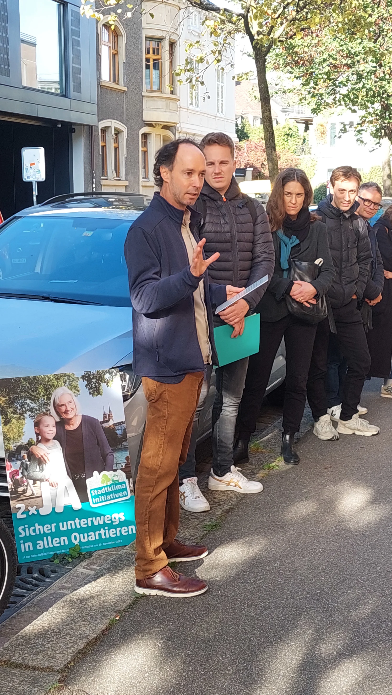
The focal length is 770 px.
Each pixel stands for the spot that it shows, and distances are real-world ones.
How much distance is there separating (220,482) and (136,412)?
117cm

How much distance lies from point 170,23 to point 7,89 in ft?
36.0

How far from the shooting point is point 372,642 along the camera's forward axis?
10.1ft

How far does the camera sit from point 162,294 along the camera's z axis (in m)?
2.97

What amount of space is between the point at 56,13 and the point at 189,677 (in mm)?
23241

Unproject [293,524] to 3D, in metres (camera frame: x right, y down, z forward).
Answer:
(0.54, 0.99, 4.27)

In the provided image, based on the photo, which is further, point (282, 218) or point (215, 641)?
point (282, 218)

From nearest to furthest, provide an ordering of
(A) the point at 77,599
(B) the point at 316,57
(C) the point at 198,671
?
(C) the point at 198,671 → (A) the point at 77,599 → (B) the point at 316,57

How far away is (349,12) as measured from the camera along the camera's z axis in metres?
12.2

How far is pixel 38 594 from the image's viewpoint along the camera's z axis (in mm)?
3559

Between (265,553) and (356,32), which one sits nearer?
(265,553)

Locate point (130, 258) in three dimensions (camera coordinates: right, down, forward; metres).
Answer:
(-0.26, -0.36, 3.11)

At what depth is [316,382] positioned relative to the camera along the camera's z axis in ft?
19.1

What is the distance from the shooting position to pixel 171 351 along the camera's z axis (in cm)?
321

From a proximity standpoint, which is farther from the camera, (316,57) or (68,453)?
(316,57)

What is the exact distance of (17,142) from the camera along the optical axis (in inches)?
934

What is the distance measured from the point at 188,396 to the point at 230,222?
135 cm

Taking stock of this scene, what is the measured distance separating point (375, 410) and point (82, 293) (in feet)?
10.8

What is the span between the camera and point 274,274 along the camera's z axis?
5086 millimetres

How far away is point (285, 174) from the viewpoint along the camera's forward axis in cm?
495

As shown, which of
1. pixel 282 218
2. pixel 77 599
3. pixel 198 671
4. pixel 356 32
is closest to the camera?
pixel 198 671

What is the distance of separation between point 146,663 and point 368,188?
15.2ft

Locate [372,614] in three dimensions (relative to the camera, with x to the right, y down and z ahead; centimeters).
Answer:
(76, 115, 330)
